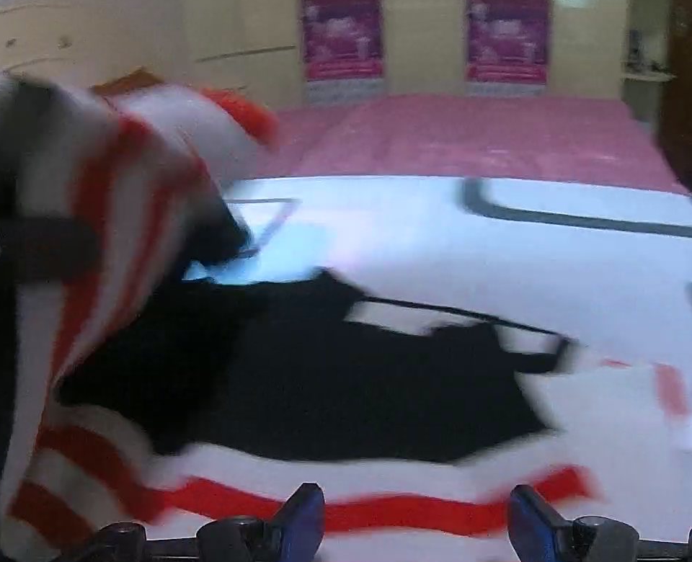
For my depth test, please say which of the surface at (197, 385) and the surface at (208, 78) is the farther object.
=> surface at (208, 78)
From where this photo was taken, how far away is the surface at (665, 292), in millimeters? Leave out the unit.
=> 311
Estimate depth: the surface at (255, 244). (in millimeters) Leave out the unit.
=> 423
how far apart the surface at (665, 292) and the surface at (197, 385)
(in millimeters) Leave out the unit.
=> 294
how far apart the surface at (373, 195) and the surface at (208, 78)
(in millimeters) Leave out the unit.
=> 2410
